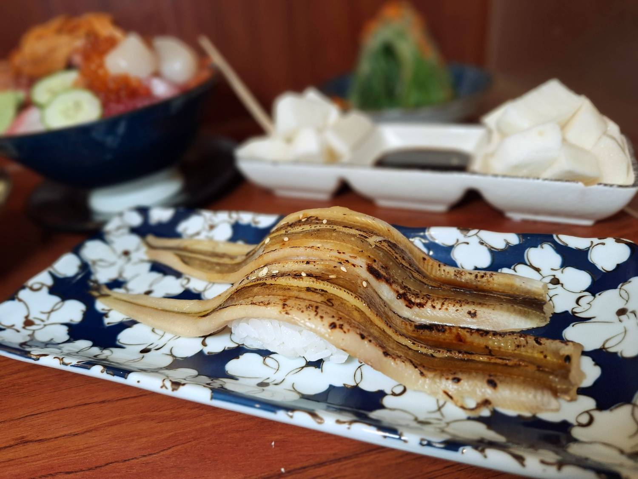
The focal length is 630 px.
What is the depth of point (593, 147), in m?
0.31
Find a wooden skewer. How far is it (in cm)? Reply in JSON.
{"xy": [238, 85], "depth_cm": 42.8}
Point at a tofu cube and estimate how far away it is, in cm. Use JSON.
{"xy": [539, 108], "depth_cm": 32.2}
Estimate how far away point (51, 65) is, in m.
0.39
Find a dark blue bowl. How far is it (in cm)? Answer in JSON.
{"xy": [441, 113], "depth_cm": 43.7}
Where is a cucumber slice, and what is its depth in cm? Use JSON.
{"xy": [71, 108], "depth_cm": 36.1}
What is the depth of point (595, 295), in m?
0.26
